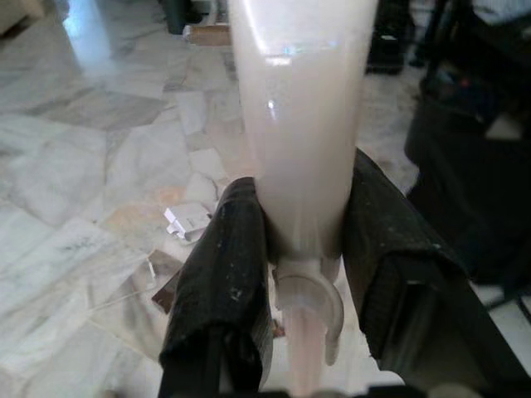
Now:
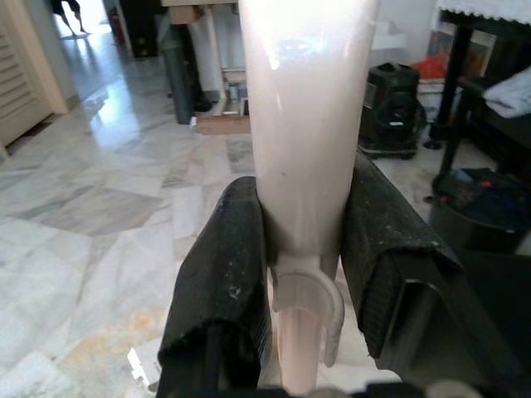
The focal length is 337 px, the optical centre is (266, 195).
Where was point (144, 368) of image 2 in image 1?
[179, 221]
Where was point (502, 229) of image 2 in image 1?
[475, 117]
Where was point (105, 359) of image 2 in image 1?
[141, 222]
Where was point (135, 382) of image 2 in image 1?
[171, 235]
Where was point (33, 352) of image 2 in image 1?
[75, 217]
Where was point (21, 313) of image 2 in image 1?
[54, 189]
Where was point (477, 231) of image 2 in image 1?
[454, 120]
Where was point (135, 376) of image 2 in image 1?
[170, 231]
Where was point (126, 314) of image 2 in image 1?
[152, 191]
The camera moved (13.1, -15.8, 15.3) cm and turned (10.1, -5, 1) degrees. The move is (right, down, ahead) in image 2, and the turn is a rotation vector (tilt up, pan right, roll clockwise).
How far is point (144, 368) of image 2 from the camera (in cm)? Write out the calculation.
In image 1: (179, 221)
Lens distortion: small
With the camera's turn undone = (179, 221) rotated by (-10.1, 5, -1) degrees = (209, 282)
Parallax in y = 282 - 368 = -86 px
Pixels from centre = 282 - 195 = 87 px
Depth = (focal length * move down - pixels from centre * move ahead) / parallax = (337 * (-15.8) - 87 * 15.3) / (-86) = (-5324.6 - 1331.1) / (-86) = -6655.7 / (-86) = 77.4 cm
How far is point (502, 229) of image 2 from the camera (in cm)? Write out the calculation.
In image 1: (475, 117)
Lens distortion: small
With the camera's turn undone = (475, 117) rotated by (-10.1, 5, -1) degrees = (511, 171)
Parallax in y = 171 - 229 = -58 px
Pixels from centre = 171 - 195 = -24 px
Depth = (focal length * move down - pixels from centre * move ahead) / parallax = (337 * (-15.8) - (-24) * 15.3) / (-58) = (-5324.6 - (-367.2)) / (-58) = -4957.4 / (-58) = 85.5 cm
